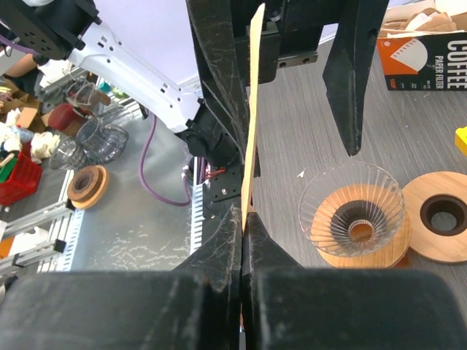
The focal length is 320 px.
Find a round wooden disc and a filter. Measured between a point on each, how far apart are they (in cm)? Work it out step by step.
Round wooden disc: pixel (457, 248), depth ≈ 38.1 cm
Filter: pixel (351, 204), depth ≈ 34.3 cm
Difference in the image plane ≈ 15.3 cm
Depth difference = 38.1 - 34.3 = 3.8 cm
Straight-line distance = √(difference in the image plane² + depth difference²) = √(15.3² + 3.8²) = 15.8 cm
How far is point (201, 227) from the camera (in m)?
0.608
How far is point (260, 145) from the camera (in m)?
0.643
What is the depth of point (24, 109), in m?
3.027
